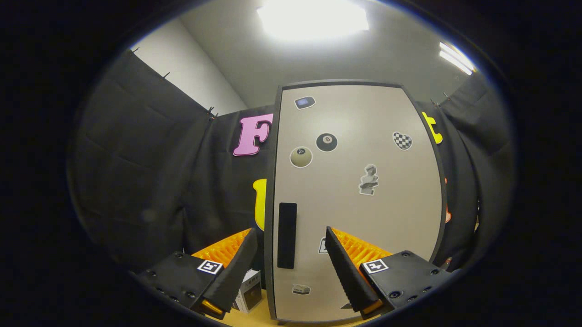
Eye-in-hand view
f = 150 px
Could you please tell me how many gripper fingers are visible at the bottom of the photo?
There are two gripper fingers visible.
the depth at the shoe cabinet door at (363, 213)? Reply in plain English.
Around 22.9 cm.
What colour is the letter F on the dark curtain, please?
The letter F is pink.
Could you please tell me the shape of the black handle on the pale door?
A tall, narrow rectangle.
